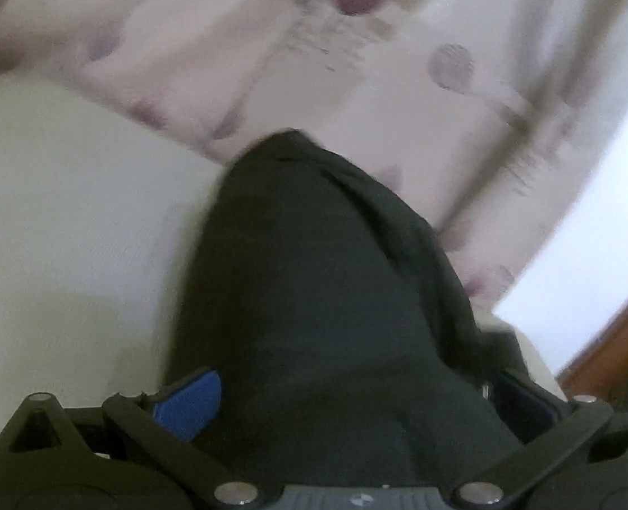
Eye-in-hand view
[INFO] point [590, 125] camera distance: 605 mm
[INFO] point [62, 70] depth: 536 mm
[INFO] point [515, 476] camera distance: 59 mm
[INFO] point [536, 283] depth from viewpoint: 824 mm
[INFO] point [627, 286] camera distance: 847 mm
